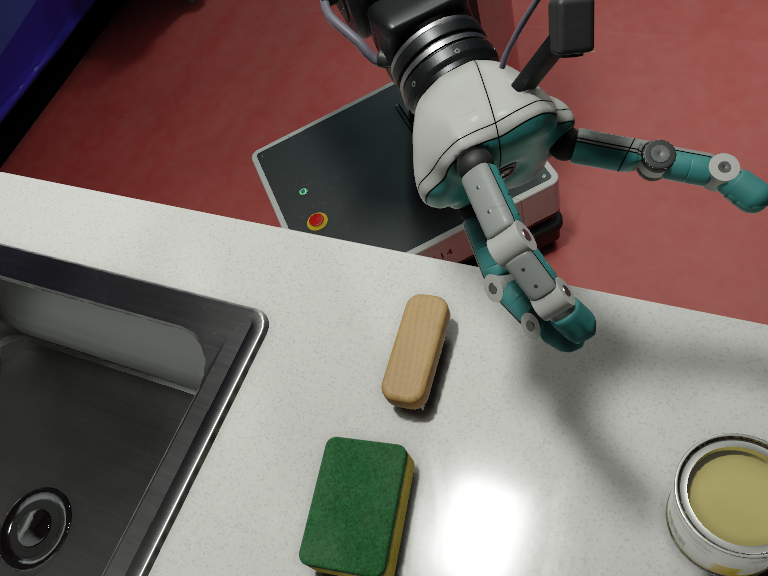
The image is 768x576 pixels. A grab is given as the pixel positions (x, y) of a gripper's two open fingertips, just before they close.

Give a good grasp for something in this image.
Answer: [[388, 354], [455, 365]]

